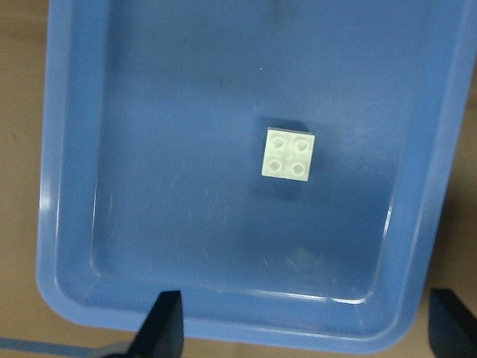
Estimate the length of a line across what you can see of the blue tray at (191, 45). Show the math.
True size ≈ 26.4 cm
Edge pixels: (44, 124), (453, 147)
Apparent size = sqrt((453 - 44)^2 + (147 - 124)^2) = 410 px
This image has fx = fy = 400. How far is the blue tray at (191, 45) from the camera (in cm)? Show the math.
Distance = focal length * true size / apparent size = 400 * 26.4 / 410 = 25.8 cm
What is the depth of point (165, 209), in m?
0.299
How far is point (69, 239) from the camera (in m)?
0.279
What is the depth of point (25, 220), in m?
0.300
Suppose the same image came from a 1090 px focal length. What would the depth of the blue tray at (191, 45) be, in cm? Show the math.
Distance = focal length * true size / apparent size = 1090 * 26.4 / 410 = 70.2 cm
